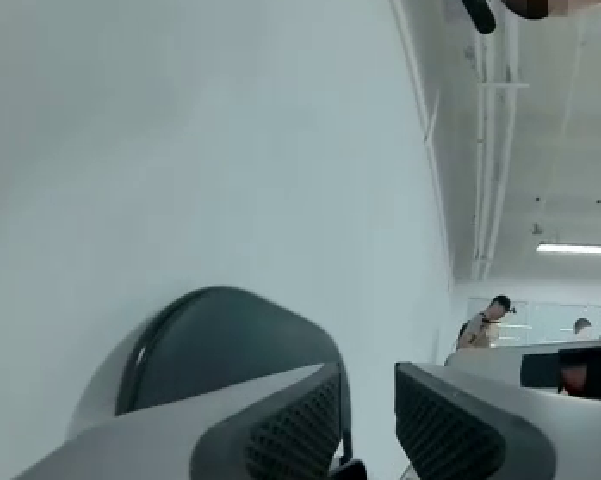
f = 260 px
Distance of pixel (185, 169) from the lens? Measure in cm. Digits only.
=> 29.9
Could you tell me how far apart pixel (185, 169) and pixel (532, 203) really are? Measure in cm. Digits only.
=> 470.6
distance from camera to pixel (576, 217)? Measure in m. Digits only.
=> 2.748
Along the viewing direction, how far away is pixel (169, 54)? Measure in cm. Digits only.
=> 25.6
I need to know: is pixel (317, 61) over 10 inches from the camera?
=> Yep.
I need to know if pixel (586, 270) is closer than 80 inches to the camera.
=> Nope.
